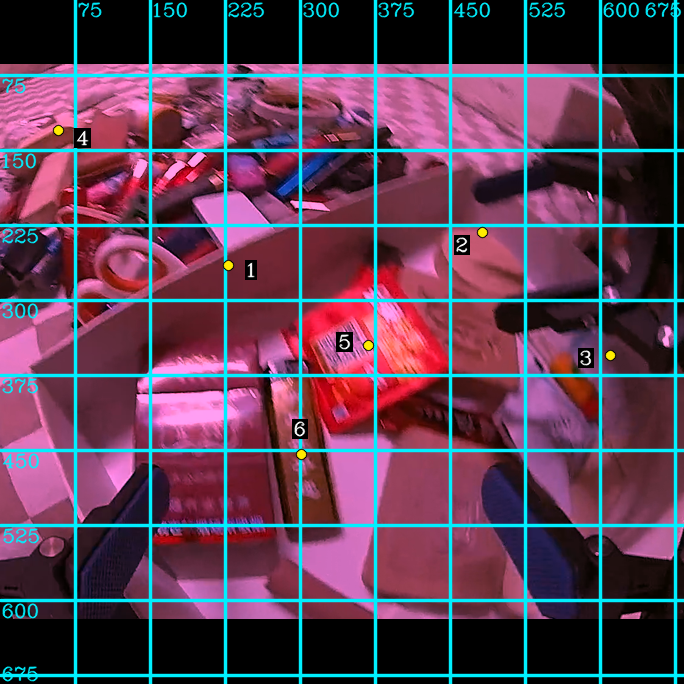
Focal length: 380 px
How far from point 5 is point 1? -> 77 millimeters.
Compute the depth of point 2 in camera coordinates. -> 288 millimeters.
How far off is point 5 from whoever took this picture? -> 181 millimeters.
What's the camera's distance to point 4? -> 234 millimeters.
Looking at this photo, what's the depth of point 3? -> 235 millimeters.
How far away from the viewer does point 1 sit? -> 169 millimeters.
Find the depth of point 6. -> 154 millimeters.
